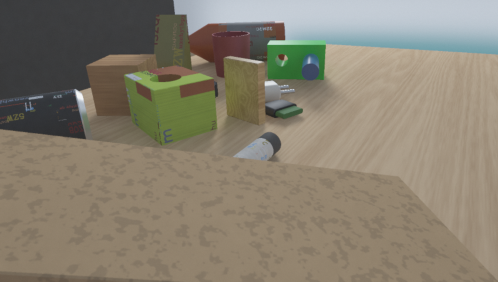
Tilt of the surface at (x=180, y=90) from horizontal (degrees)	90
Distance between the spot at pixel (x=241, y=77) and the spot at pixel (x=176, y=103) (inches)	2.9
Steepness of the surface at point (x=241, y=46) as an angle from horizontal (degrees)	89
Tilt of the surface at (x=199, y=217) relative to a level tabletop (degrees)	12
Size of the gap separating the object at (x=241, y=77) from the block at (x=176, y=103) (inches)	1.1
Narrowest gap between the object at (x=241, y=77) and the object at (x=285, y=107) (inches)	0.5
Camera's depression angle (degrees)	25
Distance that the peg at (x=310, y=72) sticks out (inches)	2.3
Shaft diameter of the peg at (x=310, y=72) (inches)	0.8
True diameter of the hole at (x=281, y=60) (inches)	0.7
